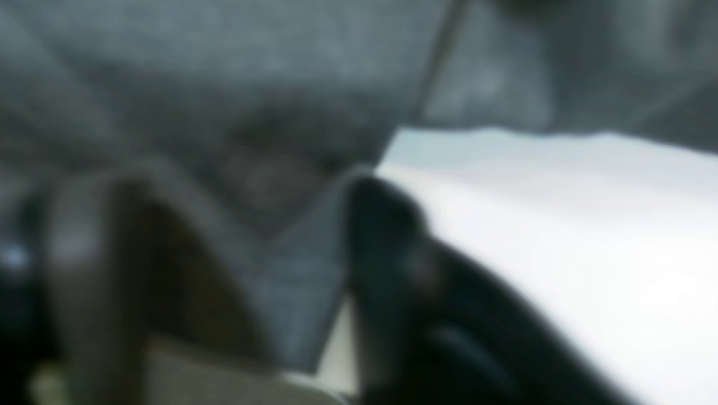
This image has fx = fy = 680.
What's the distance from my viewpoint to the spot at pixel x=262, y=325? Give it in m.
0.098 metres
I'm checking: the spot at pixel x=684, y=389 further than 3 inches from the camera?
yep
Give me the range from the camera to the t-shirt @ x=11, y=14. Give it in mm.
91 millimetres
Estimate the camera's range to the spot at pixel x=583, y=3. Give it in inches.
3.9 inches
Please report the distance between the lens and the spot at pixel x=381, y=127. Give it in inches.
3.9 inches
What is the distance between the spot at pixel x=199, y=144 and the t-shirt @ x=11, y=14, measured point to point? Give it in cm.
3.2 centimetres
